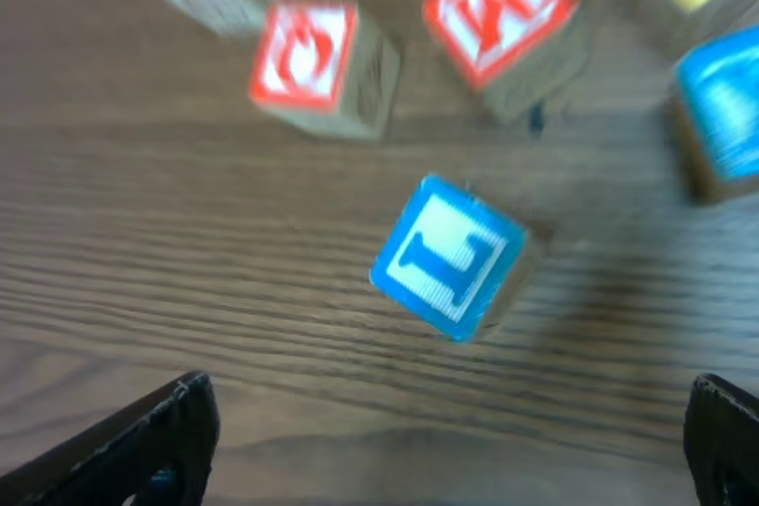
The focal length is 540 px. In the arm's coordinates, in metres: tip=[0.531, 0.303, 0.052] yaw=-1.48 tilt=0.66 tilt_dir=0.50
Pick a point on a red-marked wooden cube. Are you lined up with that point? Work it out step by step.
Red-marked wooden cube: at (330, 60)
Going straight down, the gripper lands at: (508, 366)
Error right in the picture ≈ -0.043 m
Error up in the picture ≈ 0.082 m
Picture right, in the arm's axes = (cos(yaw), sin(yaw)) = (cos(-1.48), sin(-1.48)) = (0.091, -0.996)
Picture up, in the arm's axes = (-sin(yaw), cos(yaw)) = (0.996, 0.091)
Move = error right * picture right + error up * picture up = -0.043 * (0.091, -0.996) + 0.082 * (0.996, 0.091) = (0.078, 0.050) m
New position = tip + move = (0.531, 0.303) + (0.078, 0.050) = (0.609, 0.353) m
Length of the move = sqrt(0.078^2 + 0.050^2) = 0.093 m
Lined up (within 0.02 m)? 0.093 >= 0.02, so no
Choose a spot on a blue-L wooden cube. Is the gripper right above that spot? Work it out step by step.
Blue-L wooden cube: at (458, 257)
Going straight down, the gripper lands at: (508, 366)
Error right in the picture ≈ -0.005 m
Error up in the picture ≈ 0.028 m
Picture right, in the arm's axes = (cos(yaw), sin(yaw)) = (cos(-1.48), sin(-1.48)) = (0.091, -0.996)
Picture up, in the arm's axes = (-sin(yaw), cos(yaw)) = (0.996, 0.091)
Move = error right * picture right + error up * picture up = -0.005 * (0.091, -0.996) + 0.028 * (0.996, 0.091) = (0.027, 0.008) m
New position = tip + move = (0.531, 0.303) + (0.027, 0.008) = (0.558, 0.311) m
Length of the move = sqrt(0.027^2 + 0.008^2) = 0.028 m
Lined up (within 0.02 m)? 0.028 >= 0.02, so no
